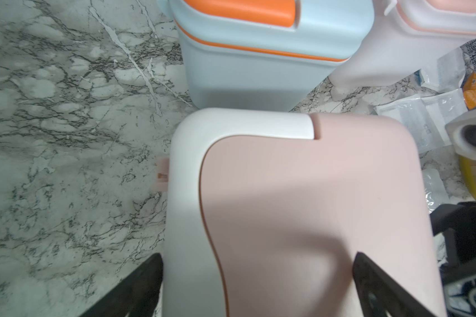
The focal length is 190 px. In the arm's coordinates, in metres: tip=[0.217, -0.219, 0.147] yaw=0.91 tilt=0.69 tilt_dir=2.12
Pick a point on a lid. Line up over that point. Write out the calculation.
Lid: pixel (308, 22)
Where the gripper would land: (253, 262)
Gap right in the image: about 0.036 m
Gap up in the image: about 0.136 m
Image right, in the arm's axes = (cos(yaw), sin(yaw)) = (cos(0.91), sin(0.91)) = (0.614, 0.790)
Image up, in the arm's axes = (-sin(yaw), cos(yaw)) = (-0.790, 0.614)
Move = gap right * image right + gap up * image up = 0.036 * (0.614, 0.790) + 0.136 * (-0.790, 0.614) = (-0.085, 0.112) m
New position = tip + move = (0.217, -0.219) + (-0.085, 0.112) = (0.132, -0.107) m
Length of the move = sqrt((-0.085)^2 + 0.112^2) = 0.141 m
Lined up before moving (within 0.02 m)? 0.141 >= 0.02, so no
